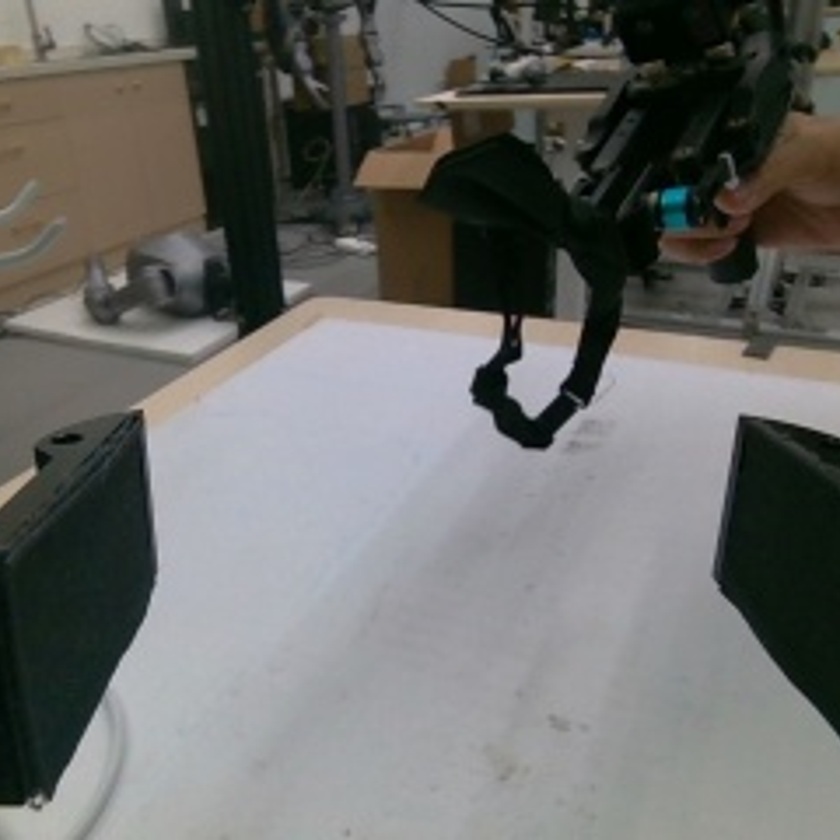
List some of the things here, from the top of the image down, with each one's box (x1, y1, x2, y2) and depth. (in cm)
1. cardboard box: [354, 130, 455, 304]; 237.0 cm
2. black fabric strap: [469, 242, 626, 448]; 30.3 cm

